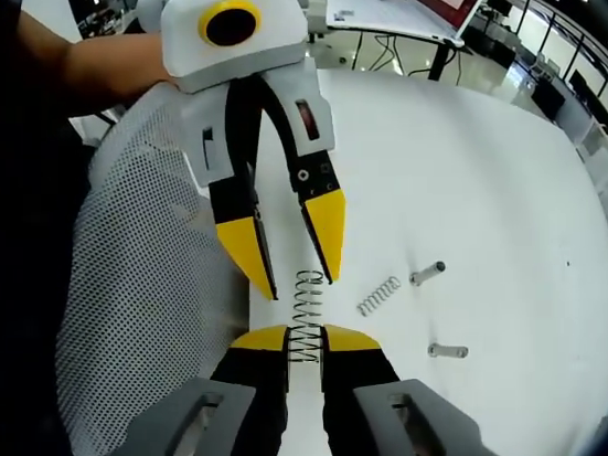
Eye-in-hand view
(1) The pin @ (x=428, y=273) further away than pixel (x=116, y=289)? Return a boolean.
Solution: true
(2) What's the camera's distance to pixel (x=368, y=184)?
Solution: ~11.6 in
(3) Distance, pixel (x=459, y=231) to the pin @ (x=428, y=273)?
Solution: ~4.5 in
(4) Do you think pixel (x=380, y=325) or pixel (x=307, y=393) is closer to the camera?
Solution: pixel (x=307, y=393)
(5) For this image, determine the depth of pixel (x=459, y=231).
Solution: ~10.5 in
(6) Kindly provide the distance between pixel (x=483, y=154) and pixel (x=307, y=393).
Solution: ~18.7 in
